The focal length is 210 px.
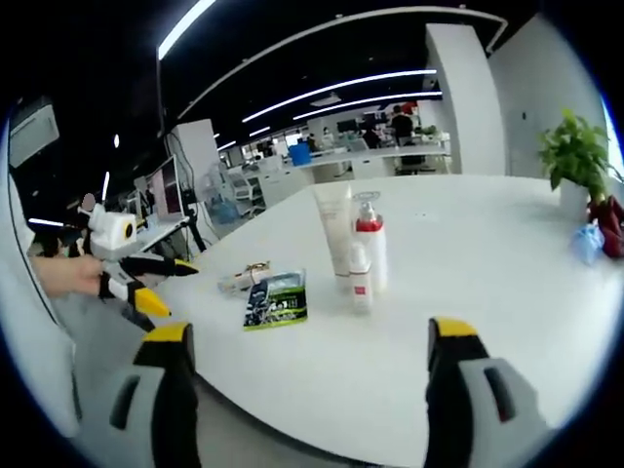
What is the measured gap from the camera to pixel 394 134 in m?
3.472

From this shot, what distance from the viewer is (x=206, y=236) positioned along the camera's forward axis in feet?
6.792

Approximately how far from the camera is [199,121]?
3.915 m

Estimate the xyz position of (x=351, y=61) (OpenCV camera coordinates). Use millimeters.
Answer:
(810, -3384, 2924)

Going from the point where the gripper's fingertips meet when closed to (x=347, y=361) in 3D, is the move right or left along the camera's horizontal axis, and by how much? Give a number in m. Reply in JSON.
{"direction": "right", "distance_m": 0.035}

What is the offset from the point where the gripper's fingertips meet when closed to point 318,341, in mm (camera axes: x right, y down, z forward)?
(0, 98, 131)

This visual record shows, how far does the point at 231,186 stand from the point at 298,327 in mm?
3758

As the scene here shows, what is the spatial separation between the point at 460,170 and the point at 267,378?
2791 millimetres

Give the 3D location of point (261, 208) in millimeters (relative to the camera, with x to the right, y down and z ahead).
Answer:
(-893, -453, 3658)

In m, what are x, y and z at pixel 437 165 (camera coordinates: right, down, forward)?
(2.055, -1.097, 2.721)

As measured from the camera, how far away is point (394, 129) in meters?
3.444

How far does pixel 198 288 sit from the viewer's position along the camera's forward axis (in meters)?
0.457

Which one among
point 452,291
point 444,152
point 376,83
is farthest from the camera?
point 376,83

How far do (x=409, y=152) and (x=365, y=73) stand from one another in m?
2.866

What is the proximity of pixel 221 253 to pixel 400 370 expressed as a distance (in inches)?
24.08

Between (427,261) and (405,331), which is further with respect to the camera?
(427,261)

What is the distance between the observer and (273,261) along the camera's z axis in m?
0.503

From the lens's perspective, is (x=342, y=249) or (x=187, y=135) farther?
(x=187, y=135)

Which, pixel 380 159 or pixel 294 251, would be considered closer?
pixel 294 251

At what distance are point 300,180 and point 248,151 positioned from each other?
317.6cm

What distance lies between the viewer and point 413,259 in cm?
36.8

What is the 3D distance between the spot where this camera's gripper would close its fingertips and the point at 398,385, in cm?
15.0

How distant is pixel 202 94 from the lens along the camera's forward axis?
9.207ft

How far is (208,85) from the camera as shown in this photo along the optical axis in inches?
104.46

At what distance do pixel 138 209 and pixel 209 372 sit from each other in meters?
1.541

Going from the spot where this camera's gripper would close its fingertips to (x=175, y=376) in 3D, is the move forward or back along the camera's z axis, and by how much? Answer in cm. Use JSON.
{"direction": "back", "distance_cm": 7.5}

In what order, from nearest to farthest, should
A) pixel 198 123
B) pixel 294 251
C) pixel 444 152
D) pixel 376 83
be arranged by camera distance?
1. pixel 294 251
2. pixel 444 152
3. pixel 198 123
4. pixel 376 83
